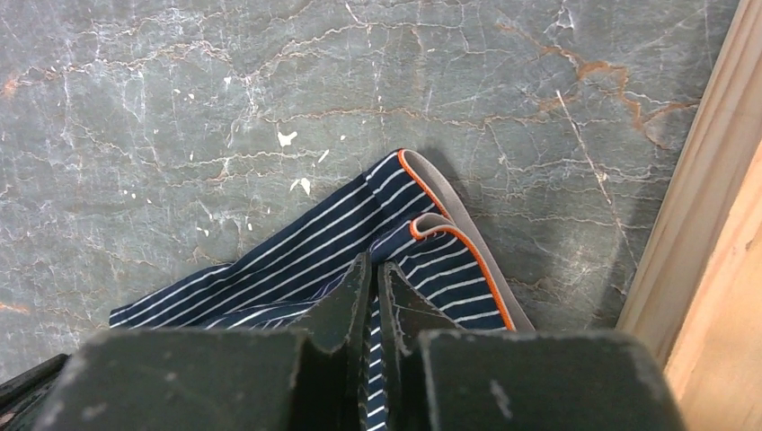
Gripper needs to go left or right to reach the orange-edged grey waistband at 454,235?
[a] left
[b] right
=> [b] right
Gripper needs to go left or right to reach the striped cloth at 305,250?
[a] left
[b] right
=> [a] left
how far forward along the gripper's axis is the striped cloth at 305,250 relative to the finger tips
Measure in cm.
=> 2.5 centimeters
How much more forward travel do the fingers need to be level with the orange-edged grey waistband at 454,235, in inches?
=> 0.3 inches
